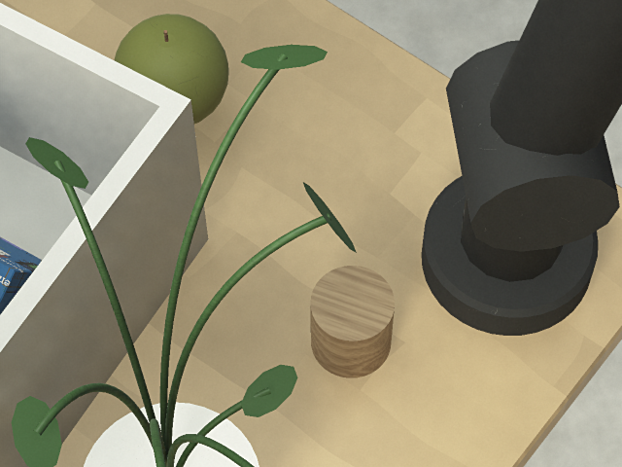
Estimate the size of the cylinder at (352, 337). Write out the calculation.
Real span ≈ 7.5 cm
Edges: (352, 266), (352, 377)
Span in pixels = 377 − 266 = 111 px
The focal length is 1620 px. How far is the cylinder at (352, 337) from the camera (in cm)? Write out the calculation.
Distance = focal length × real span ÷ span in pixels = 1620 × 7.5 ÷ 111 = 109.5 cm
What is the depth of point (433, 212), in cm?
106.6
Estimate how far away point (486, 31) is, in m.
2.258
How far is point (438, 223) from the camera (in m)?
1.062
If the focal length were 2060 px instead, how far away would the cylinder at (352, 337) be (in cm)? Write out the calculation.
Distance = focal length × real span ÷ span in pixels = 2060 × 7.5 ÷ 111 = 139.2 cm
